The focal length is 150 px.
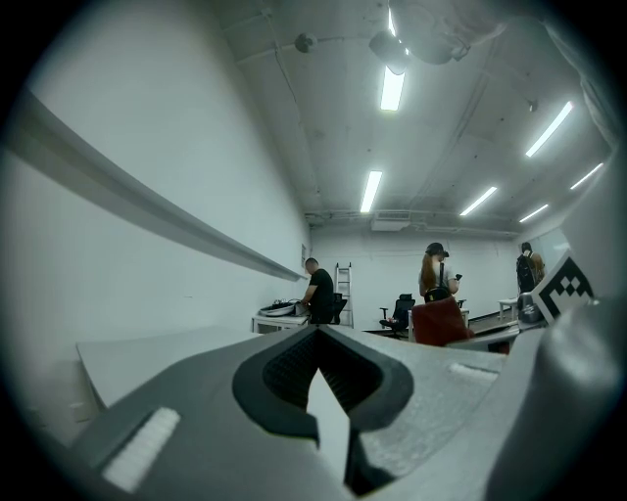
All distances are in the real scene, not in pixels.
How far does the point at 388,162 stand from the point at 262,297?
10.101 ft

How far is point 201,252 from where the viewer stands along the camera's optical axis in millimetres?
945

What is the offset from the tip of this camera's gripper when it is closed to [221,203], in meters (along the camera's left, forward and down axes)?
(0.704, 0.863, -0.424)

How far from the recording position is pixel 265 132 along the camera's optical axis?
156.4 centimetres

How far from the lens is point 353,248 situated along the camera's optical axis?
402.5 centimetres

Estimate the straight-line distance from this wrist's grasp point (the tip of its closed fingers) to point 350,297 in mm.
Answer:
3710

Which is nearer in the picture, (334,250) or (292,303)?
(292,303)

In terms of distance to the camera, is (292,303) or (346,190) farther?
(346,190)

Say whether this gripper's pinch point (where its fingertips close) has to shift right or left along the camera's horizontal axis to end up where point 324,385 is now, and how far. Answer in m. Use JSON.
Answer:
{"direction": "right", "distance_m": 0.030}

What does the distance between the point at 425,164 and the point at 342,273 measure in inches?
122.42

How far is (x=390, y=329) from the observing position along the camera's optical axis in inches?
129.54

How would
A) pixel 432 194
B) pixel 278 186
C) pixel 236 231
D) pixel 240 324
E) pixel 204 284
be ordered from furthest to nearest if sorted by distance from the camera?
1. pixel 432 194
2. pixel 278 186
3. pixel 240 324
4. pixel 236 231
5. pixel 204 284

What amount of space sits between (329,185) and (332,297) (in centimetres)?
226.8

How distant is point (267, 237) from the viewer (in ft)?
5.70

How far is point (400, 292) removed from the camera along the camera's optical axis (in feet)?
11.61

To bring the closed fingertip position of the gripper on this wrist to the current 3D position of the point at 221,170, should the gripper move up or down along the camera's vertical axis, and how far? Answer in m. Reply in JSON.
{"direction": "up", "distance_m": 0.685}

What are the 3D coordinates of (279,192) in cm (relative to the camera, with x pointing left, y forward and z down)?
(52.6, 209.4, -90.3)

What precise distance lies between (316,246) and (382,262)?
1.88 metres

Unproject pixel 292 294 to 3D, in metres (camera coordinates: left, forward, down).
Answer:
(0.485, 3.121, 0.912)

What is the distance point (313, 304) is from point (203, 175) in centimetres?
177.6

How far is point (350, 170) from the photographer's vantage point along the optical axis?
8.409 ft

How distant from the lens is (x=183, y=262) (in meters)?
0.79

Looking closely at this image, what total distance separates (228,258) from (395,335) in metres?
3.27

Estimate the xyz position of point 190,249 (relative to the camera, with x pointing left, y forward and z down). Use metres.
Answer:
(0.861, 0.848, -0.022)

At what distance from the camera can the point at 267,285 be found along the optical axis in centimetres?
202.9

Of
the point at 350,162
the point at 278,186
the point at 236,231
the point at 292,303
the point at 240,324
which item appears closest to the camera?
the point at 236,231

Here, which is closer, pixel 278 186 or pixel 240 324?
pixel 240 324
